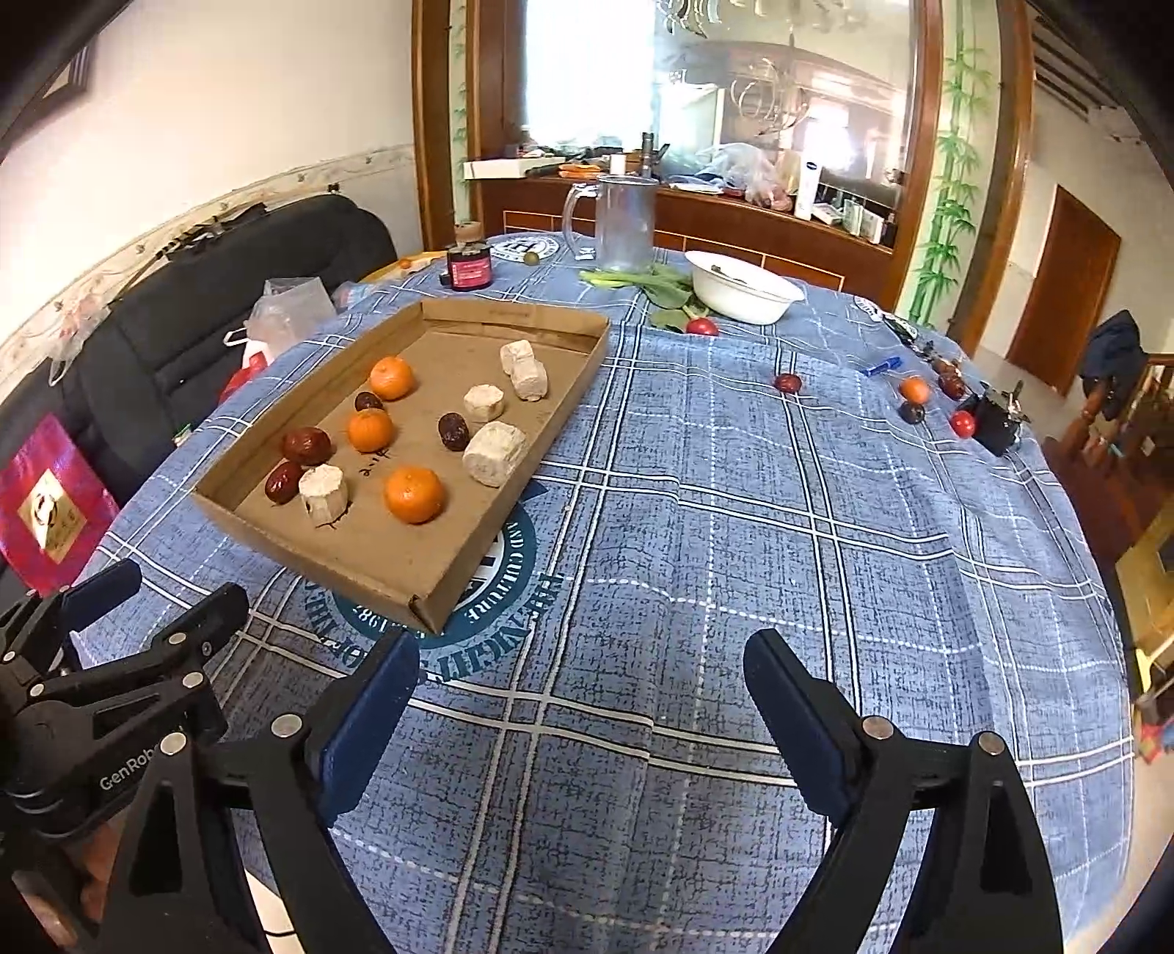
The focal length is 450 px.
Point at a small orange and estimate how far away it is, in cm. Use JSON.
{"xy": [413, 494], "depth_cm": 23.6}
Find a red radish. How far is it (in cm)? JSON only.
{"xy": [963, 422], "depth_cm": 34.1}
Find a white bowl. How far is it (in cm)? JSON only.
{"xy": [748, 293], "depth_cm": 42.9}
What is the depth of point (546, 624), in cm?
21.2
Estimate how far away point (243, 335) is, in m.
0.836
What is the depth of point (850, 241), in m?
0.768
